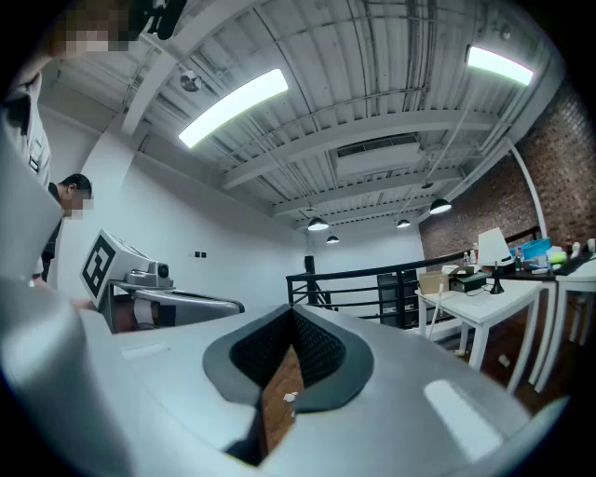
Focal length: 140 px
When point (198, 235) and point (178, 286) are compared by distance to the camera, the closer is point (178, 286).
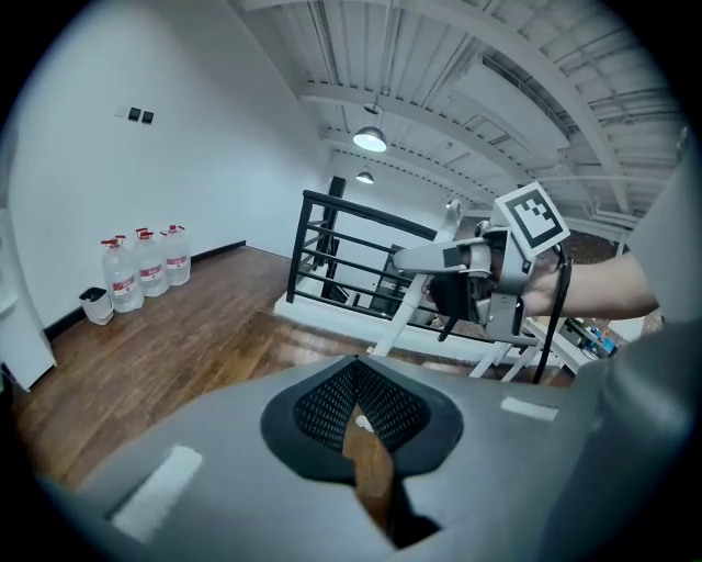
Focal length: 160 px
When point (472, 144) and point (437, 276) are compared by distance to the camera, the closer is point (437, 276).
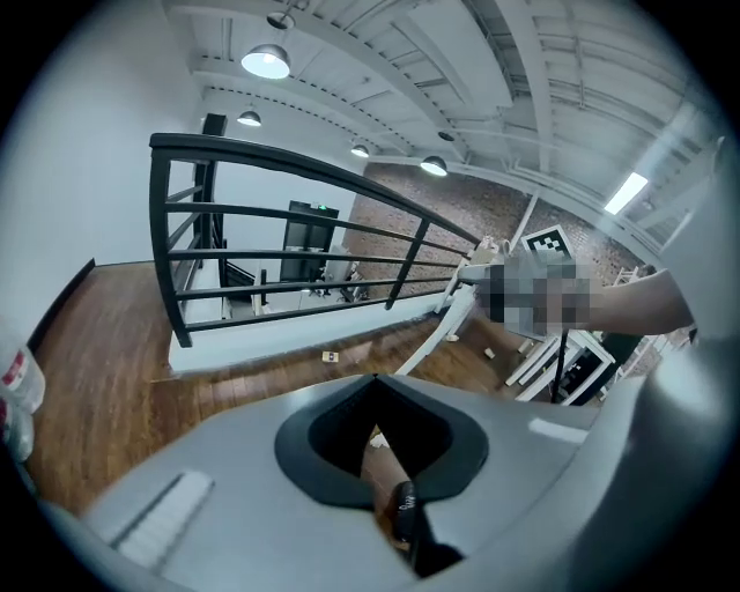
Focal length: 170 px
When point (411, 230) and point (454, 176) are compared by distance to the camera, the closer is point (454, 176).
